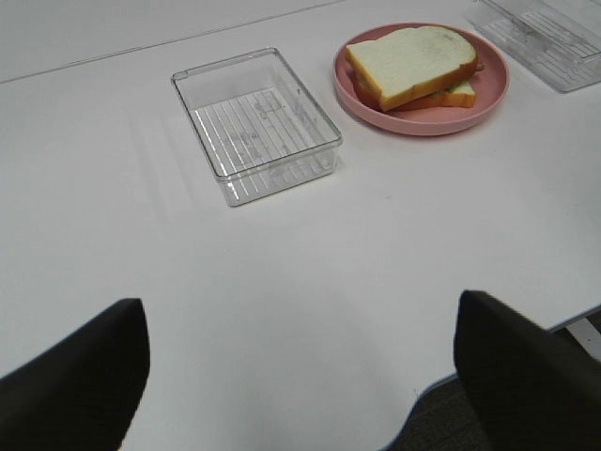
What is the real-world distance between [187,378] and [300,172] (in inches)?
8.74

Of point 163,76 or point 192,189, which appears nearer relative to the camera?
point 192,189

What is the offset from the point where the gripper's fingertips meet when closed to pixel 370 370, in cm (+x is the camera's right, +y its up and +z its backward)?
(5.5, -9.5, -23.5)

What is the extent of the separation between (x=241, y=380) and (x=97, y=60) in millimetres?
508

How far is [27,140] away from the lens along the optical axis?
1.782 feet

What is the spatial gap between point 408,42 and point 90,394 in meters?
0.56

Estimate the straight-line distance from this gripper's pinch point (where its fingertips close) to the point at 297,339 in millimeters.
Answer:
264

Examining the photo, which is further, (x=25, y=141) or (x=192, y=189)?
(x=25, y=141)

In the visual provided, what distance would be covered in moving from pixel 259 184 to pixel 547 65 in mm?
397

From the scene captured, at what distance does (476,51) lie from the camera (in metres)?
0.59

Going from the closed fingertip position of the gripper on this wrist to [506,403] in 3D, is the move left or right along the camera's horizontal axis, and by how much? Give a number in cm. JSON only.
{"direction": "right", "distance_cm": 4.3}

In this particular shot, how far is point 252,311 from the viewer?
391mm

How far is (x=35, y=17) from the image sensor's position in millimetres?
736

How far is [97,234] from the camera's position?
450 millimetres

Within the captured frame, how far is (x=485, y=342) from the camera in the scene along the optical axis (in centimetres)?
10.4

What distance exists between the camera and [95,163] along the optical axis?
0.52m

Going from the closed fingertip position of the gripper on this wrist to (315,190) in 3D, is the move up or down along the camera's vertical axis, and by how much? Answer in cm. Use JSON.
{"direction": "up", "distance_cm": 4.7}

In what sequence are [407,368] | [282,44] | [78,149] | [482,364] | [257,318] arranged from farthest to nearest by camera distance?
1. [282,44]
2. [78,149]
3. [257,318]
4. [407,368]
5. [482,364]

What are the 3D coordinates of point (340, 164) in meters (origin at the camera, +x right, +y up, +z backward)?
(0.045, 0.044, -0.504)

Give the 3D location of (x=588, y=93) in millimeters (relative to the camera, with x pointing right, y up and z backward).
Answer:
(354, 136, -572)

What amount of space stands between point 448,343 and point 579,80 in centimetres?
40.0

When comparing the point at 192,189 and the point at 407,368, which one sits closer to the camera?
the point at 407,368

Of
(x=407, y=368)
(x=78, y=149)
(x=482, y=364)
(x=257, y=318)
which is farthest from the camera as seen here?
(x=78, y=149)

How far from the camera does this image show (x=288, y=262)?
0.42m

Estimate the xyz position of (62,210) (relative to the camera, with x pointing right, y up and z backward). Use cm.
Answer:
(-23.8, -0.6, -47.1)

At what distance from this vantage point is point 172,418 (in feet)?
1.11

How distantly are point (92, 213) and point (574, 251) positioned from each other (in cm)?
45.8
